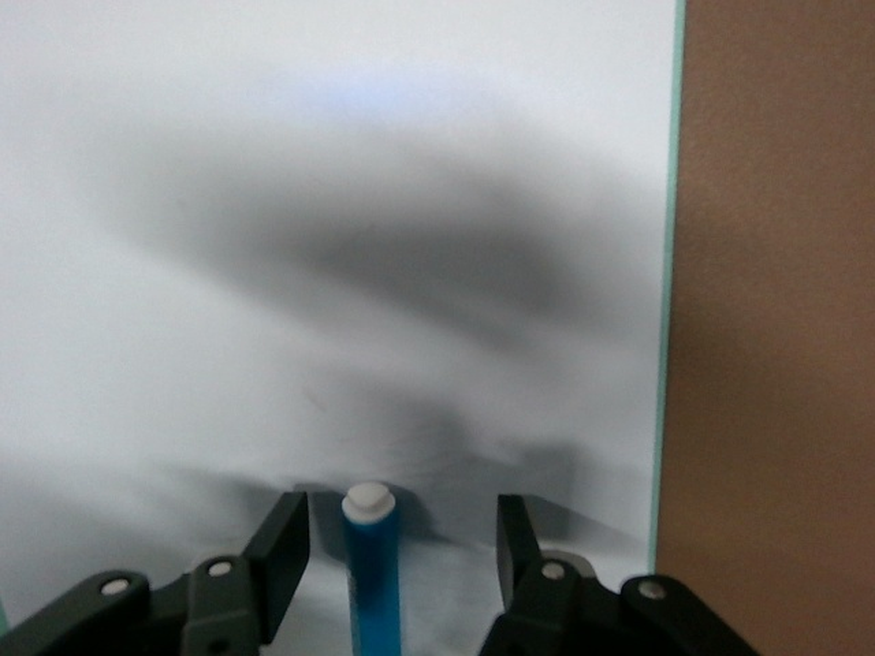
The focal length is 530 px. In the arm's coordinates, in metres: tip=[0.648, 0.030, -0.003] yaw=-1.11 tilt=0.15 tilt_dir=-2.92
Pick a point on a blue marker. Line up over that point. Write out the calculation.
Blue marker: at (371, 567)
Where the gripper would land: (406, 522)
Offset right in the image ≈ -0.010 m
Offset up in the image ≈ -0.006 m
Image right, in the arm's axes = (cos(yaw), sin(yaw)) = (cos(-1.11), sin(-1.11)) = (0.445, -0.896)
Image up, in the arm's axes = (-sin(yaw), cos(yaw)) = (0.896, 0.445)
Move = offset right × image right + offset up × image up = -0.010 × (0.445, -0.896) + (-0.006) × (0.896, 0.445) = (-0.010, 0.006) m
Goal = tip + move = (0.648, 0.030) + (-0.010, 0.006) = (0.638, 0.036) m
Length of the move = √((-0.010)² + 0.006²) = 0.012 m
Lined up to begin with (within 0.02 m)? 0.012 < 0.02, so yes
